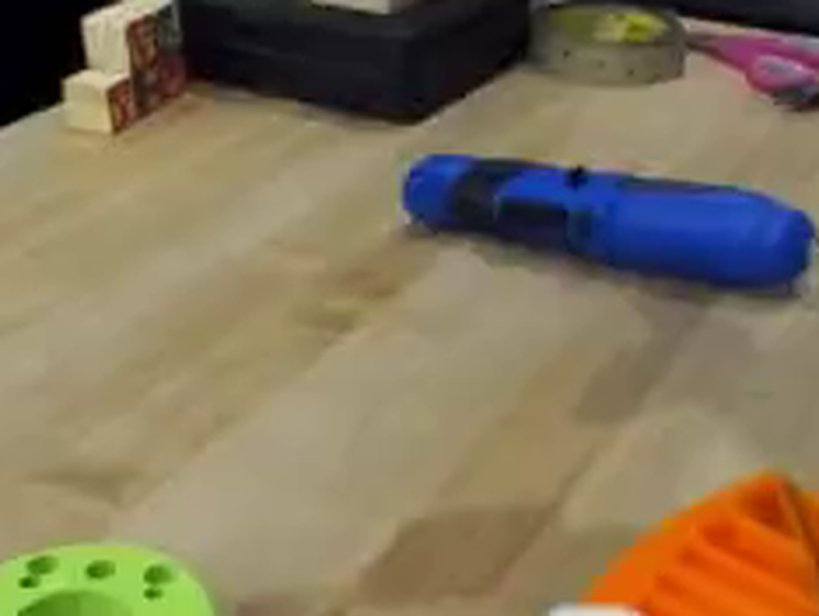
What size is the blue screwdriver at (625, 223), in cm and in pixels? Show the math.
Actual size ≈ 20.9 cm
Edge pixels: (400, 191), (815, 251)
Size in the image = √((815 - 400)² + (251 - 191)²) = 419 px
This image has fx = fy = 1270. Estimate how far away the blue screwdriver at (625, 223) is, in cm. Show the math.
Depth = focal length · actual size / size in the image = 1270 · 20.9 / 419 = 63.3 cm
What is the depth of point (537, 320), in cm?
58.8
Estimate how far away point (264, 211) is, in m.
0.68
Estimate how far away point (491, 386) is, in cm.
53.7
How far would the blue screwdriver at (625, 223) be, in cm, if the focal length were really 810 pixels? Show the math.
Depth = focal length · actual size / size in the image = 810 · 20.9 / 419 = 40.4 cm
